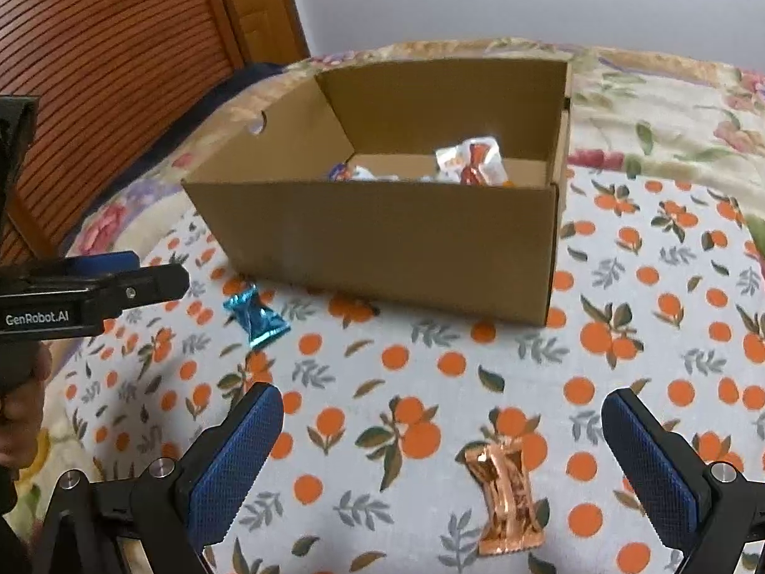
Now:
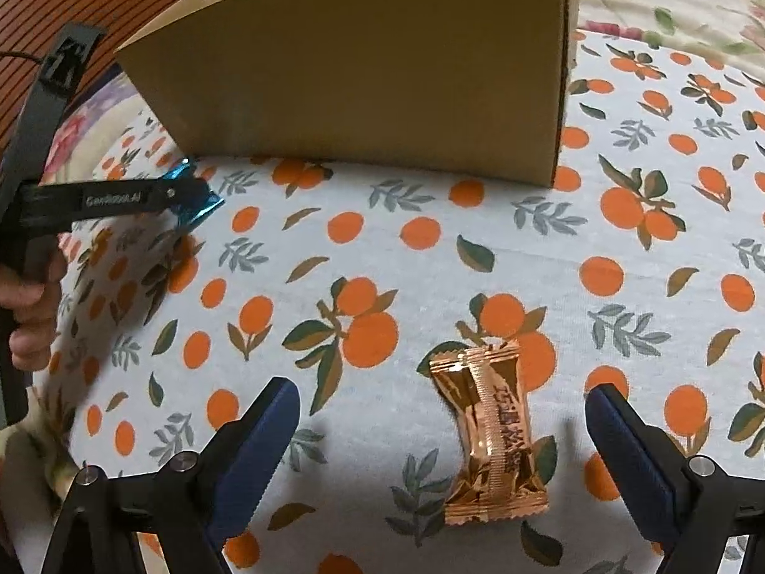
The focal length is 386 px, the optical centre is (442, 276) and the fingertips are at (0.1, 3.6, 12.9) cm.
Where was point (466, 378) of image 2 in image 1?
[489, 464]
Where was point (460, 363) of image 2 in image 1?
[484, 454]
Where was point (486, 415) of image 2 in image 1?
[503, 486]
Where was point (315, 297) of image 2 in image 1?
[377, 410]
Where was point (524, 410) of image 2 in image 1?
[527, 482]
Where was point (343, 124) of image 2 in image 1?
[390, 278]
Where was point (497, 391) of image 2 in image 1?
[509, 471]
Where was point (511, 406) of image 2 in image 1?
[519, 480]
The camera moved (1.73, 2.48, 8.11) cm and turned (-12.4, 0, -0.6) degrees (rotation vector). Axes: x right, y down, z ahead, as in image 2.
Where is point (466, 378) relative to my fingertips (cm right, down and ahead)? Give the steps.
Match in image 1: (489, 464)
Lens distortion: too large to triangulate
Depth by eye ≈ 14.1 cm
Right of the camera = (x - centre x) × depth / focal length = (466 - 442) × 14.1 / 386 = 0.9 cm
Down from the camera = (y - centre y) × depth / focal length = (378 - 276) × 14.1 / 386 = 3.7 cm
From the fingertips = (right, down, depth) - fingertips = (0.9, 3.7, 14.1) - (0.1, 3.6, 12.9) = (0.8, 0.1, 1.2) cm
Would the fingertips close on that exact spot? maybe
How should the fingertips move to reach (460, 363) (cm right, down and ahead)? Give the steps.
Match in image 1: (484, 454)
Lens distortion: too large to triangulate
Depth by eye ≈ 14.6 cm
Right of the camera = (x - centre x) × depth / focal length = (460 - 442) × 14.6 / 386 = 0.7 cm
Down from the camera = (y - centre y) × depth / focal length = (363 - 276) × 14.6 / 386 = 3.3 cm
From the fingertips = (right, down, depth) - fingertips = (0.7, 3.3, 14.6) - (0.1, 3.6, 12.9) = (0.6, -0.3, 1.7) cm
Would the fingertips close on that exact spot? no
